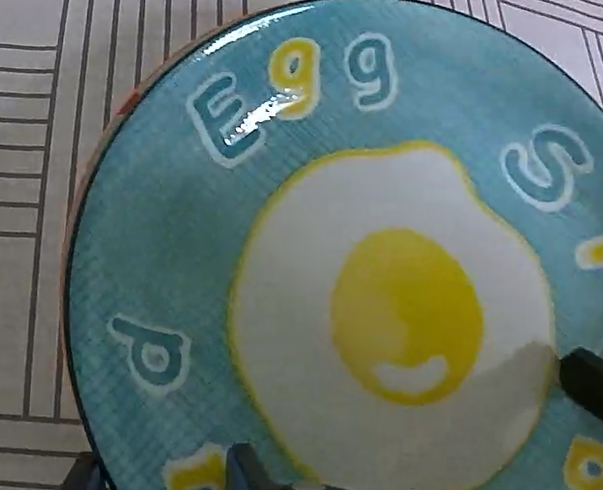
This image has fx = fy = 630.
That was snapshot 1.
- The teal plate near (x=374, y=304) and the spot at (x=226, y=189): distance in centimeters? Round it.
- Just about 6cm.
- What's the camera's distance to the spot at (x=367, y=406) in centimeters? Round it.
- It's roughly 19cm from the lens.
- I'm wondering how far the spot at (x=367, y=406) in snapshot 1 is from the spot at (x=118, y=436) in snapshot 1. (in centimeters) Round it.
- Looks like 8cm.
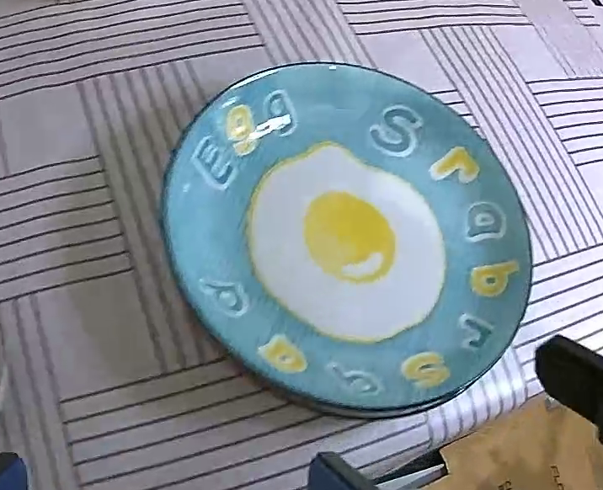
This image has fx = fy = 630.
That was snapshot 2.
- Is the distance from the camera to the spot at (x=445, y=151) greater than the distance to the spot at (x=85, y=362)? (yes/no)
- yes
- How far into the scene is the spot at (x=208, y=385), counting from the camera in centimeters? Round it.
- Close to 29cm.
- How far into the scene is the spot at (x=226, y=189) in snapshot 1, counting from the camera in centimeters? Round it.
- 18cm.
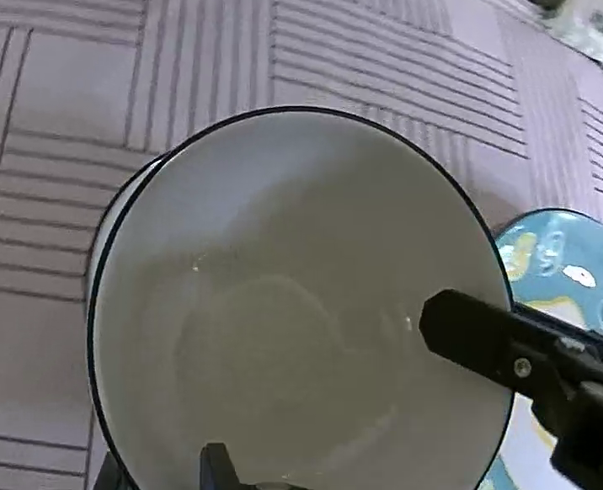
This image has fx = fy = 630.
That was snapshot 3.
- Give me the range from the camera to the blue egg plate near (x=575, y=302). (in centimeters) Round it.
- Roughly 35cm from the viewpoint.
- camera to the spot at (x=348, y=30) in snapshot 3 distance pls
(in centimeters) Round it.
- Around 37cm.
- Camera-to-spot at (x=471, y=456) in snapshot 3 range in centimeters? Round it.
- 16cm.
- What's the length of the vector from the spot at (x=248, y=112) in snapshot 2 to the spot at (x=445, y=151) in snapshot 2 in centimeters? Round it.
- ~12cm
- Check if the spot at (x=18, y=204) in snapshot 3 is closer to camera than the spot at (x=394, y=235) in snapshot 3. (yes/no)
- no
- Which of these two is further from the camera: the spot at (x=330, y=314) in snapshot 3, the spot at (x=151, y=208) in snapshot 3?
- That's the spot at (x=330, y=314) in snapshot 3.
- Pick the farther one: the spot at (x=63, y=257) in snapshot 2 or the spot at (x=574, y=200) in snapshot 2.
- The spot at (x=574, y=200) in snapshot 2 sits farther back.
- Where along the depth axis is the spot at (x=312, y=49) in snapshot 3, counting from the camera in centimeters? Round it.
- It's about 35cm away.
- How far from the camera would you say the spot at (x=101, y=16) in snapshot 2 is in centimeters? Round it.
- Its depth is about 41cm.
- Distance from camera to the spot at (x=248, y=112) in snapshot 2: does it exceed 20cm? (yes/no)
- yes
